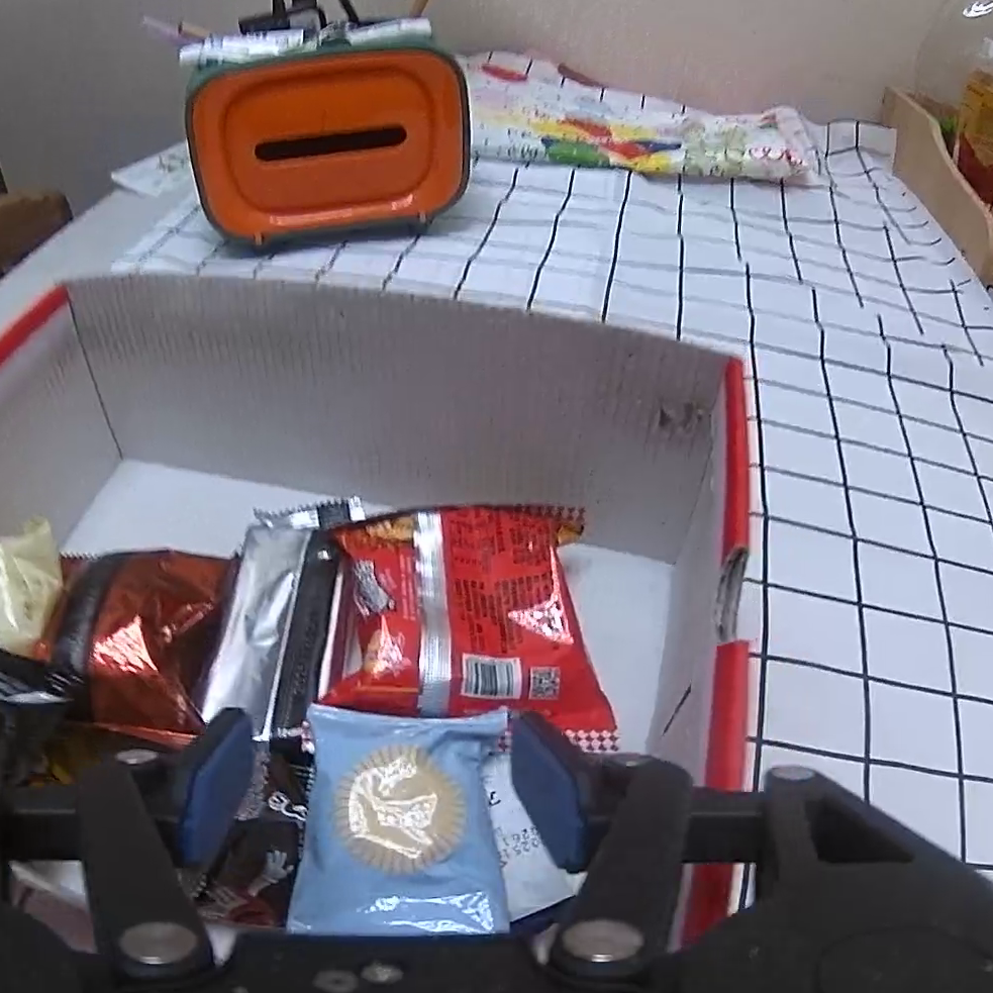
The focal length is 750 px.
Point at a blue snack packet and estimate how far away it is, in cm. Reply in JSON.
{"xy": [397, 826], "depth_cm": 19.7}
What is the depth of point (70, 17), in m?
0.790
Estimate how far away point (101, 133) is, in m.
0.933
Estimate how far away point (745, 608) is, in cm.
29.0
